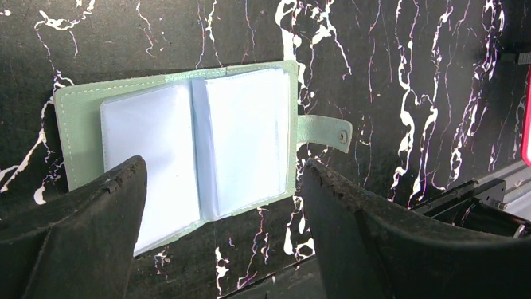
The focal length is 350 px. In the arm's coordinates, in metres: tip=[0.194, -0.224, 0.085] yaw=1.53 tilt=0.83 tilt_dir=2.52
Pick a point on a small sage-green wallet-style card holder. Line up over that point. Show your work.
Small sage-green wallet-style card holder: pixel (214, 128)
Going straight down, the gripper lands at: (169, 136)
Offset right in the image ≈ 0.028 m
Offset up in the image ≈ 0.003 m
Image right, in the arm's axes = (cos(yaw), sin(yaw)) = (cos(1.53), sin(1.53)) = (0.041, 0.999)
Image up, in the arm's axes = (-sin(yaw), cos(yaw)) = (-0.999, 0.041)
Move = offset right × image right + offset up × image up = 0.028 × (0.041, 0.999) + 0.003 × (-0.999, 0.041) = (-0.002, 0.028) m
New position = tip + move = (0.194, -0.224) + (-0.002, 0.028) = (0.192, -0.196) m
Length of the move = √((-0.002)² + 0.028²) = 0.028 m
Lined up before the move (within 0.02 m)? 0.028 ≥ 0.02, so no
